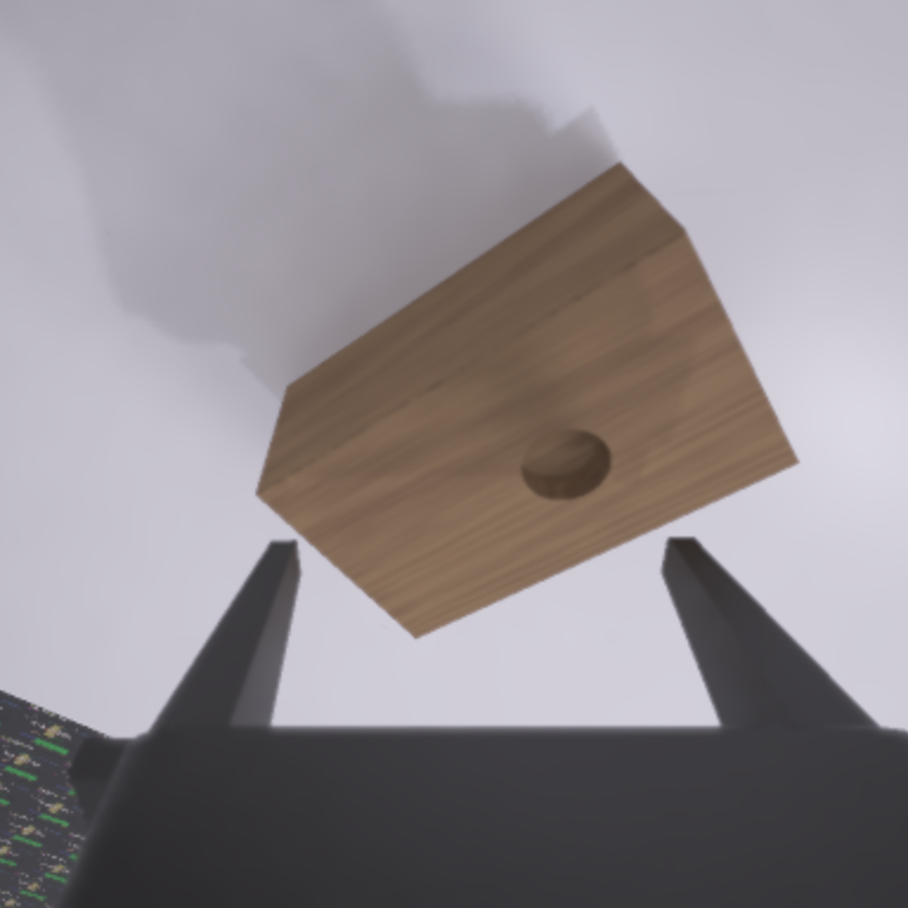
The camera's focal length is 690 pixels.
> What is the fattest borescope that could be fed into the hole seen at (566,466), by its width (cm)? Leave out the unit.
2
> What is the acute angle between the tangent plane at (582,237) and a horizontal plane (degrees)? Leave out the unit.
90
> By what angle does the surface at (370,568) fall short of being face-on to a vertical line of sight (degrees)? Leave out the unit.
0
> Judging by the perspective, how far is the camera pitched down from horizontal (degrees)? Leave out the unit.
53
